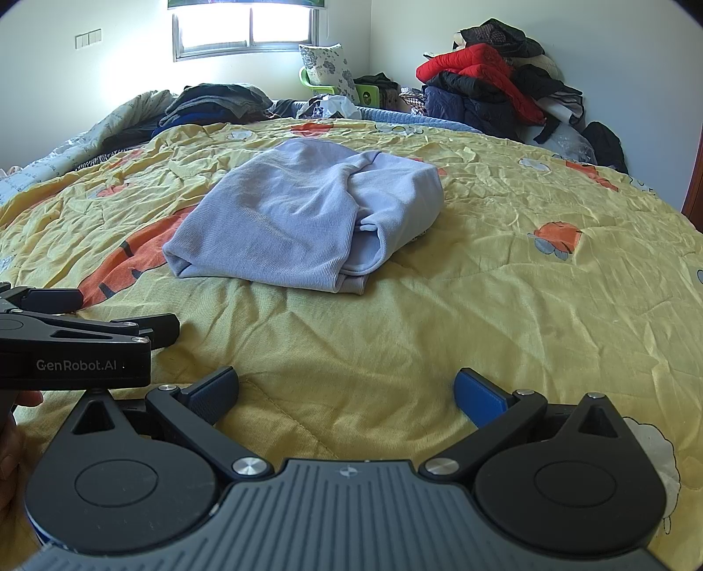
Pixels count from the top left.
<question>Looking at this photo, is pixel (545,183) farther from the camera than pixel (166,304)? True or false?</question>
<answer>True</answer>
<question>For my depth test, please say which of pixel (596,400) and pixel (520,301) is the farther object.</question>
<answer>Pixel (520,301)</answer>
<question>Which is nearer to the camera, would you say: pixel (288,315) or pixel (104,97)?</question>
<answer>Pixel (288,315)</answer>
